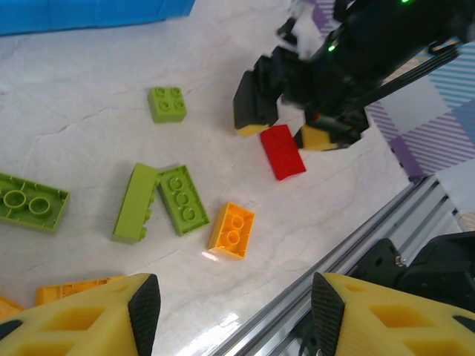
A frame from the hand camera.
will need to grip the orange lego, how wide is it
[inches] Tell me briefly. -> Around 1.4 inches, I'd say.
